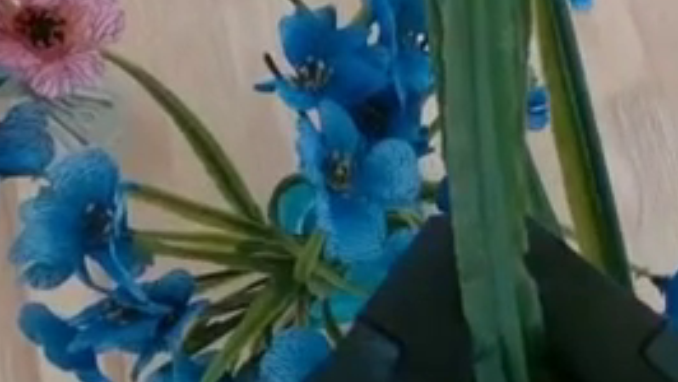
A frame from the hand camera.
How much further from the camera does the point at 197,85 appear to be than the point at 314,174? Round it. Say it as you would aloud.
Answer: Thirty-two centimetres.
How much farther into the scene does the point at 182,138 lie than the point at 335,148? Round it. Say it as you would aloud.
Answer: Thirty-one centimetres.
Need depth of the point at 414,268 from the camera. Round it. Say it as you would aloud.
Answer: Nine centimetres.
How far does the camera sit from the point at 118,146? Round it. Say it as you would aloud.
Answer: Fifty centimetres.
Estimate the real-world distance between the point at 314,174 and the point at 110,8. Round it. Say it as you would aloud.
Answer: Six centimetres.
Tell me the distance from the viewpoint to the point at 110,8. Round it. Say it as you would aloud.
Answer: Eighteen centimetres.
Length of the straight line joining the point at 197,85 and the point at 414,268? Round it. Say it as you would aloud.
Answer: Forty-three centimetres.
